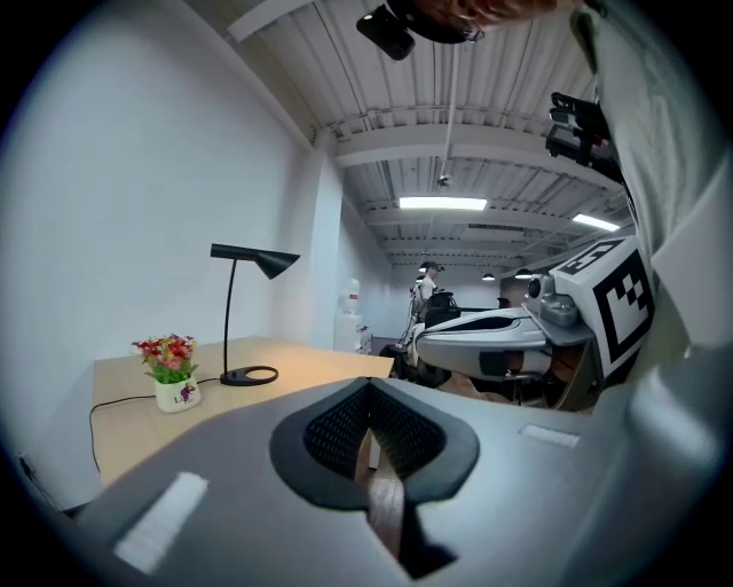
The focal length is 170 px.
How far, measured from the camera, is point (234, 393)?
0.389m

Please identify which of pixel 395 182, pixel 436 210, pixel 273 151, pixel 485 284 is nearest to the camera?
pixel 273 151

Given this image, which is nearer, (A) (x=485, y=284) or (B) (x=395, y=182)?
(B) (x=395, y=182)

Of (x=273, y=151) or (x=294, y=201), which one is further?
(x=294, y=201)

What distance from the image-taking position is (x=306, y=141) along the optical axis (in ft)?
4.442

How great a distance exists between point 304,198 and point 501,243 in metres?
4.968

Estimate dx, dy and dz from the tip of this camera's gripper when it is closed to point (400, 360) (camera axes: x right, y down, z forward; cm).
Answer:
(29.1, 55.9, 133.6)

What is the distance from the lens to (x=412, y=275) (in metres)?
4.773

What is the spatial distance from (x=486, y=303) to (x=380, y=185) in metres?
4.236

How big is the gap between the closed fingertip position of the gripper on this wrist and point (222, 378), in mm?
617

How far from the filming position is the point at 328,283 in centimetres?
170.4

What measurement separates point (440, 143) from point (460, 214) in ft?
6.600

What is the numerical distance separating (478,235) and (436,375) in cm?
390.2

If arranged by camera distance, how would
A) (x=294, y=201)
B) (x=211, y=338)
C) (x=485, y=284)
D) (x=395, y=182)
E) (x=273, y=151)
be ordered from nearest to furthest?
(x=211, y=338)
(x=273, y=151)
(x=294, y=201)
(x=395, y=182)
(x=485, y=284)

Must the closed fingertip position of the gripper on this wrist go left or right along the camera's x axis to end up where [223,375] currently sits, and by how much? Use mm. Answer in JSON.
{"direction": "left", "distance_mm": 478}

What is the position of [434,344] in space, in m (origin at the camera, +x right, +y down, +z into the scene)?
(0.054, 0.043, 0.129)

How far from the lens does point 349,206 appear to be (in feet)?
8.671

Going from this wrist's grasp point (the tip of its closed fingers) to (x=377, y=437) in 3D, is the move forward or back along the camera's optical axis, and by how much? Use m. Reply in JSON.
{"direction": "back", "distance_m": 0.022}

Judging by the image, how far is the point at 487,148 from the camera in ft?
3.992

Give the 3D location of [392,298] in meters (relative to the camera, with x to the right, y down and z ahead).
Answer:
(0.735, 0.210, 4.841)

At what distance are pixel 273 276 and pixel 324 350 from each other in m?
0.546

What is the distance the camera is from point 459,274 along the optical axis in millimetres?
4577

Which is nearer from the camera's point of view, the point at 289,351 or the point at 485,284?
the point at 289,351

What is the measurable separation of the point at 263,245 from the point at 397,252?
4.105 m

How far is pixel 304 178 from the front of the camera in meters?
1.485

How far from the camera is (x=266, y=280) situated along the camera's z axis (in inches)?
47.96

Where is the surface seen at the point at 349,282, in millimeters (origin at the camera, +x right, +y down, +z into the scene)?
(-204, -108, 2128)
